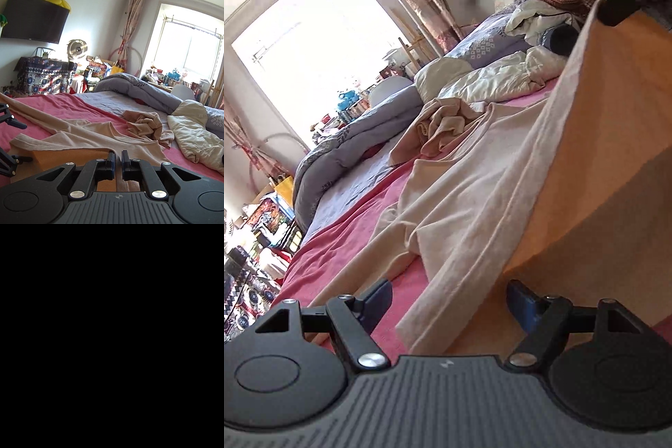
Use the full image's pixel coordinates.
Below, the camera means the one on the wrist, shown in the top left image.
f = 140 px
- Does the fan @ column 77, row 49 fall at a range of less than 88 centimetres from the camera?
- nope
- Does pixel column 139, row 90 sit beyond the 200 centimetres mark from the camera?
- nope
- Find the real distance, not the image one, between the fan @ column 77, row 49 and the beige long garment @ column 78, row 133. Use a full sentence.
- In the real scene, the fan @ column 77, row 49 and the beige long garment @ column 78, row 133 are separated by 139.5 centimetres, point to point.
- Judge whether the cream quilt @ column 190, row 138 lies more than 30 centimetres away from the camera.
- yep
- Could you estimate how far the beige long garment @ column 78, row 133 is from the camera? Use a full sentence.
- The depth of the beige long garment @ column 78, row 133 is 41.9 centimetres.
